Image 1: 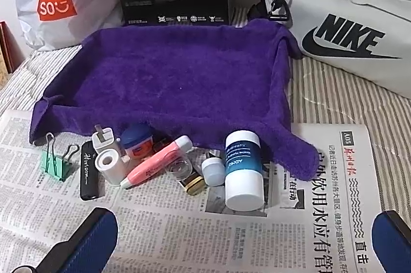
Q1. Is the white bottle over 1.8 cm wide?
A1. yes

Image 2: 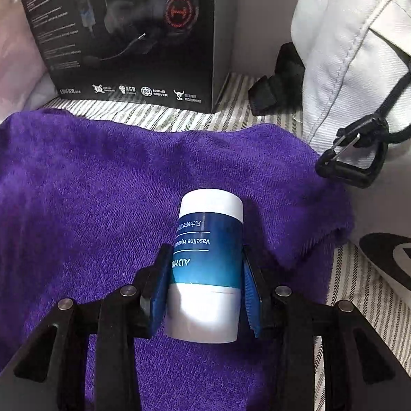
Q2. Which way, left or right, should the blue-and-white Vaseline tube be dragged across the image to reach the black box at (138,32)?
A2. left

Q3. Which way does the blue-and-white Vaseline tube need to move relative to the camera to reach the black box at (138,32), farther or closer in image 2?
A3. farther

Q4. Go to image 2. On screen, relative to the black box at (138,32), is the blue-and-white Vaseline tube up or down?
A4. down

